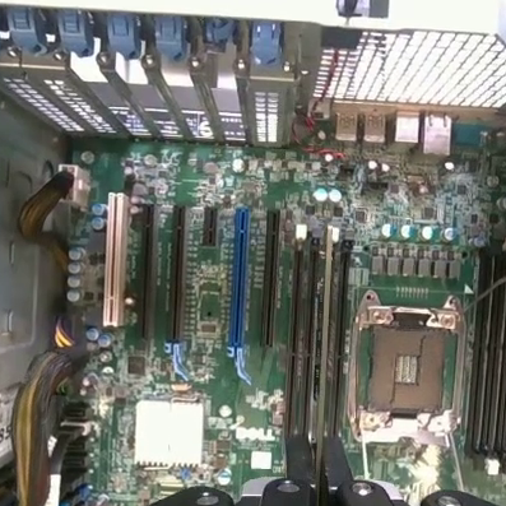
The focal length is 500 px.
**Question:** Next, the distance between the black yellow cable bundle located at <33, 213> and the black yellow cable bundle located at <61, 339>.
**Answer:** roughly 7.8 centimeters

